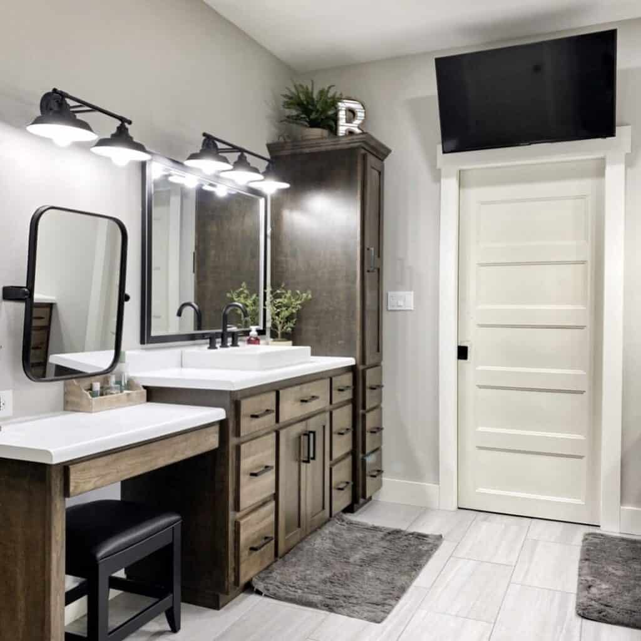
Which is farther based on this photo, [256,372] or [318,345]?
[318,345]

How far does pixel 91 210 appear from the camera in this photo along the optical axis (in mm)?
2549

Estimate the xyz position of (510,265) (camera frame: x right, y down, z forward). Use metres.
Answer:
(1.06, -0.31, 3.74)

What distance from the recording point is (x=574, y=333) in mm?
3615

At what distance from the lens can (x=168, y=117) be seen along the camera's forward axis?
9.74 feet

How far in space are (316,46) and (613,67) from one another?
5.13ft

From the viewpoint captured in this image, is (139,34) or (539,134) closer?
(139,34)

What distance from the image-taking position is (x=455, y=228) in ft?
12.4

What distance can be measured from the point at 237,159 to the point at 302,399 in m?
1.22

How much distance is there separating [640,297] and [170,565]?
2.60 m

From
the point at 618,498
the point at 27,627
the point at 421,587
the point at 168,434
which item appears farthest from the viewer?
the point at 618,498

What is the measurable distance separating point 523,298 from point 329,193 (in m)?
1.22

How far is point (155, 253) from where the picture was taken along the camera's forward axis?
113 inches

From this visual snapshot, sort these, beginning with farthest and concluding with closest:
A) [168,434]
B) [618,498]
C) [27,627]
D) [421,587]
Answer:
[618,498] > [421,587] > [168,434] > [27,627]

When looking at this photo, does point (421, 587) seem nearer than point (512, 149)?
Yes

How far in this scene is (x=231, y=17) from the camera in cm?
338

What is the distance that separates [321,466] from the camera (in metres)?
3.25

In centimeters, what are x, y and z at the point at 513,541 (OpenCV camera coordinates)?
(95, 109, 331)

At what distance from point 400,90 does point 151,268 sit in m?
1.96

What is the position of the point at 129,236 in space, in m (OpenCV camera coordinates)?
(-0.78, -0.34, 2.75)

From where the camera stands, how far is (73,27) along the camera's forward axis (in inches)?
96.9

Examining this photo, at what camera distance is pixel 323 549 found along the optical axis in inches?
120

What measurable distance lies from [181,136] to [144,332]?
92 cm
